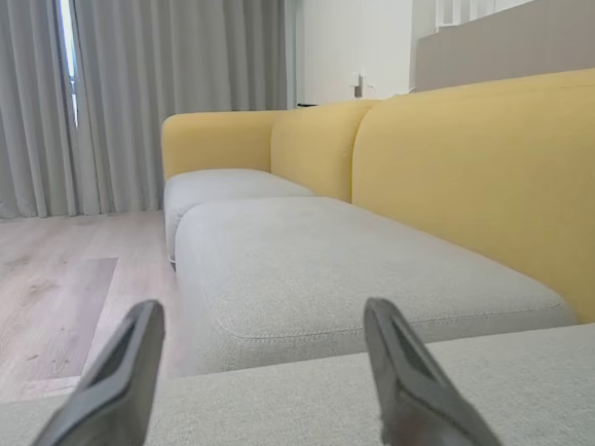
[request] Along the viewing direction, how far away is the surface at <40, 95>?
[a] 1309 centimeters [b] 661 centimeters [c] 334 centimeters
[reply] c
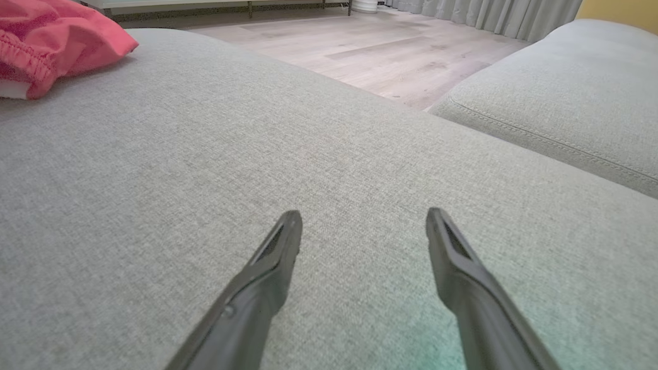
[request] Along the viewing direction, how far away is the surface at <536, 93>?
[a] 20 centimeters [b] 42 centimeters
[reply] b
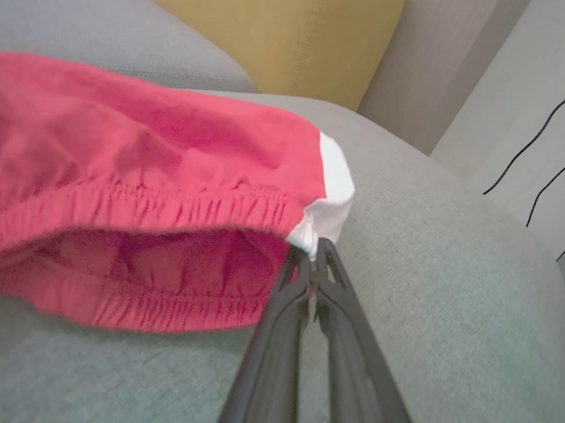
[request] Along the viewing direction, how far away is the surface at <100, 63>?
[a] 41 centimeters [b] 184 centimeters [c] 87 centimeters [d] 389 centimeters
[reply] a
